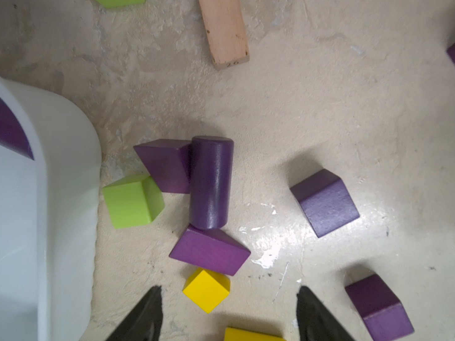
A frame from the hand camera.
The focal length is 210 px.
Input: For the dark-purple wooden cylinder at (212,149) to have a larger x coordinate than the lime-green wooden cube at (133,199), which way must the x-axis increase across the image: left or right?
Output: right
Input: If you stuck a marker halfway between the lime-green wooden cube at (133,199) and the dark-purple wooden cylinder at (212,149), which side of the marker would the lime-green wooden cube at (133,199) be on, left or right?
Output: left
